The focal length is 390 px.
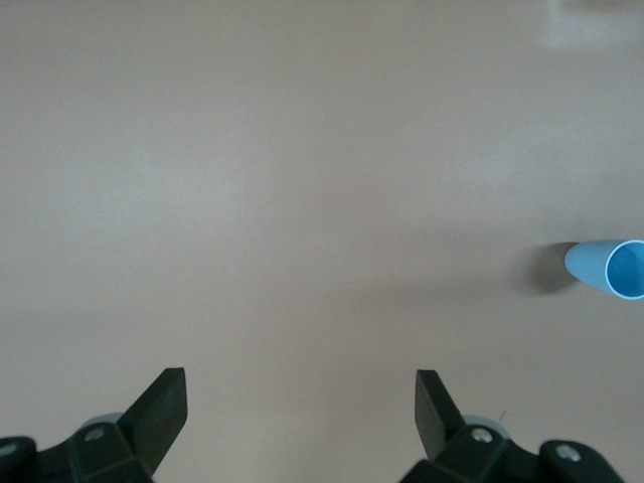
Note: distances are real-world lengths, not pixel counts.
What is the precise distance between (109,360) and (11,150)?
1.125 feet

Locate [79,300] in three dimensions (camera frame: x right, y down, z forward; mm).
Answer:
(-372, 83, 587)

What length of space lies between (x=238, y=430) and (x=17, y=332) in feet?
1.210

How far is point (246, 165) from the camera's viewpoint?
0.579 meters

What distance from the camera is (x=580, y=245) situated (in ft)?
1.935

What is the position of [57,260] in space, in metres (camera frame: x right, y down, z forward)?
(-0.402, 0.021, 0.582)

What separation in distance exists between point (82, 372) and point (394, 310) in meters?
0.492

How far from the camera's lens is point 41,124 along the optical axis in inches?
22.30

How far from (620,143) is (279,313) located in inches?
23.00

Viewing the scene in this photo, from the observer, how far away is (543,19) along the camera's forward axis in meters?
0.574

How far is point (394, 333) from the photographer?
60.5 cm

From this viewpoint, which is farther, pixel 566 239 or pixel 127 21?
pixel 566 239

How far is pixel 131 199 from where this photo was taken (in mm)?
578

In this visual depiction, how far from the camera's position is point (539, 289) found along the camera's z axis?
60.7cm

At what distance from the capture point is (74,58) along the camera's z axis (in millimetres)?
561

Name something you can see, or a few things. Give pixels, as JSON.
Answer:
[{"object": "blue cup", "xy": [609, 268]}]
